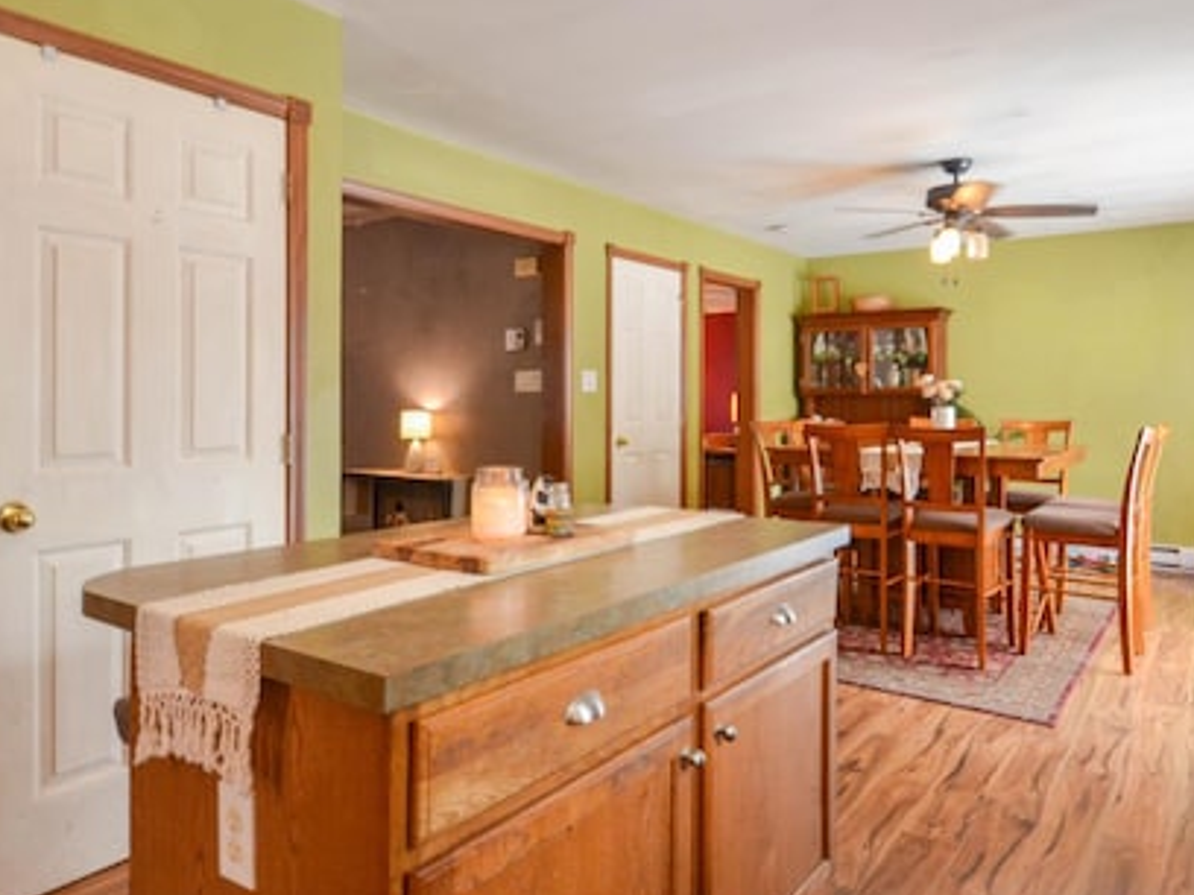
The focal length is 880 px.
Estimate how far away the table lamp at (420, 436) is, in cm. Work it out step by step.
Opposite edges: (414, 407), (420, 473)
True size ≈ 40.2 cm
Size in the image = √((420 - 414)² + (473 - 407)²) = 66 px
Depth = focal length × true size / size in the image = 880 × 40.2 / 66 = 536.0 cm
